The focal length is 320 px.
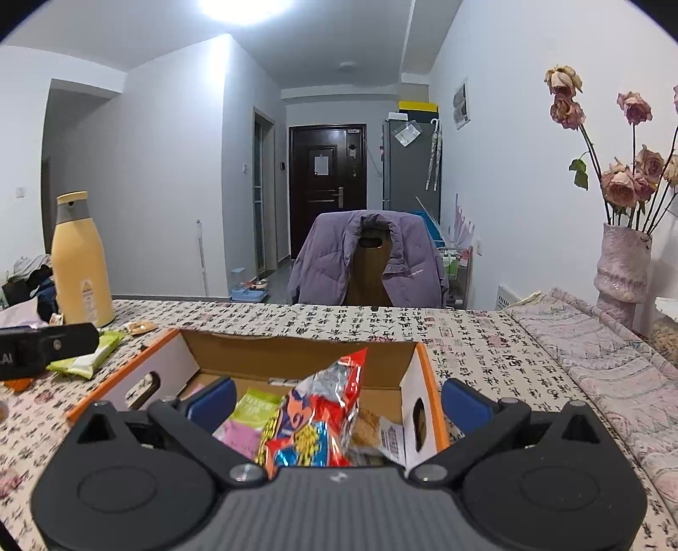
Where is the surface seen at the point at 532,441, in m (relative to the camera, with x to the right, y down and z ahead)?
(0.055, 0.039, 0.073)

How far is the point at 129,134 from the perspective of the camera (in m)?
2.307

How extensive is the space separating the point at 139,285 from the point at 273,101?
285.8 centimetres

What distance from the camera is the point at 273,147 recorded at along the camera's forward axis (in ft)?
12.206

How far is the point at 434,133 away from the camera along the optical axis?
2.575 metres

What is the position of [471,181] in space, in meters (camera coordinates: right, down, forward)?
(0.868, -0.828, 1.846)

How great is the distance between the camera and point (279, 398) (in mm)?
334

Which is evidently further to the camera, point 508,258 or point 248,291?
point 248,291

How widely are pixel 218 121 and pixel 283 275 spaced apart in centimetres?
204.8

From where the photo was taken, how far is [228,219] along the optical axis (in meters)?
2.716

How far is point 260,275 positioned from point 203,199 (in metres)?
1.365

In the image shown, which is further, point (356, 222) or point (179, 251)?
point (179, 251)

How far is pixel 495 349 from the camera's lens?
485 millimetres

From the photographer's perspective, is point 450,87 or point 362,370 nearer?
point 362,370

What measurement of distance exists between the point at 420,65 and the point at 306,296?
3.058 metres

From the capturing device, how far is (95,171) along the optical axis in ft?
7.969

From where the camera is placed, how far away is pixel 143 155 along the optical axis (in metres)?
2.384

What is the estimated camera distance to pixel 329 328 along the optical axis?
575 mm

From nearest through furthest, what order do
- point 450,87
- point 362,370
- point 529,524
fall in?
point 529,524
point 362,370
point 450,87

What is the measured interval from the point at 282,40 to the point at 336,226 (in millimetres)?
2716

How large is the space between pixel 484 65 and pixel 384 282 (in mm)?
1463

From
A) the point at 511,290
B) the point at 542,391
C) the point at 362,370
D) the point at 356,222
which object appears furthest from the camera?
the point at 511,290

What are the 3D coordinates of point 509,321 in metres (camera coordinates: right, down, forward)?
(0.352, 0.032, 0.592)
